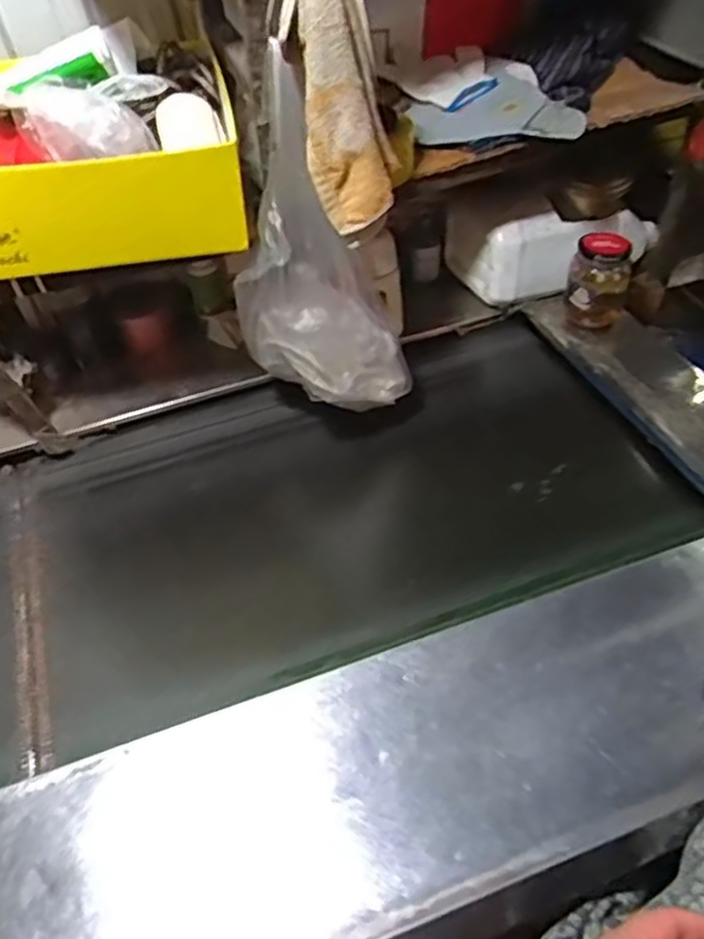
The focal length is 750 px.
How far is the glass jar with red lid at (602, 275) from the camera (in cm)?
108.9
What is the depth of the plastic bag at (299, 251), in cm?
84.4
